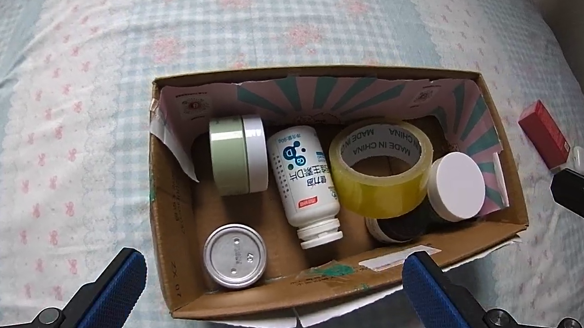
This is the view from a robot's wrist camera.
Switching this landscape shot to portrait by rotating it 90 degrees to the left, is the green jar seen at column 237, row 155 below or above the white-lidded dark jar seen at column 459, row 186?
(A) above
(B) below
(B) below
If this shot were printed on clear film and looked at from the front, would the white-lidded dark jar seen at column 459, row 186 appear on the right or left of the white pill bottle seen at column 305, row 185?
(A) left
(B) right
(B) right
